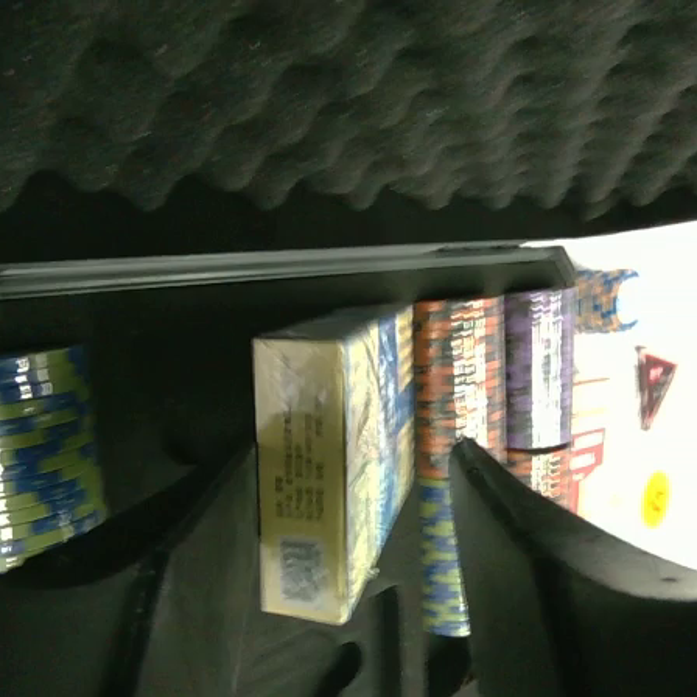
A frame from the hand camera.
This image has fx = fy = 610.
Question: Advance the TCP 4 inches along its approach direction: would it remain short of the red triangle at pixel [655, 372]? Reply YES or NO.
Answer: YES.

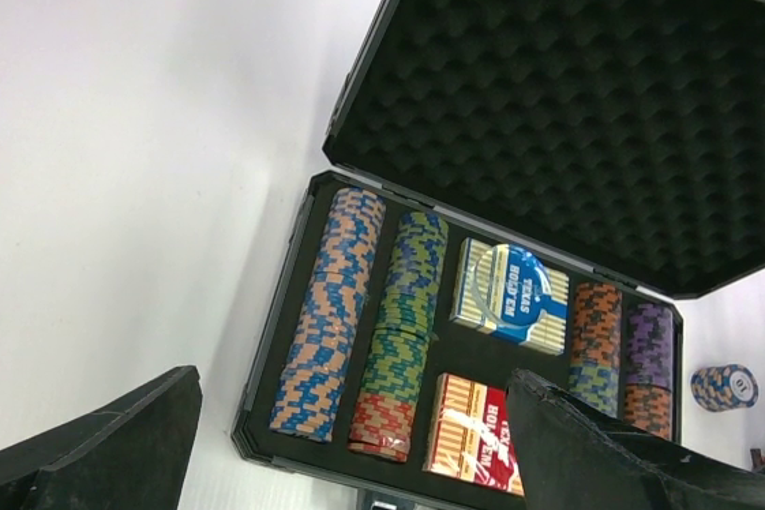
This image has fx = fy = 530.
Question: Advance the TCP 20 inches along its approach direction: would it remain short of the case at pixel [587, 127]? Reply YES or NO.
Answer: NO.

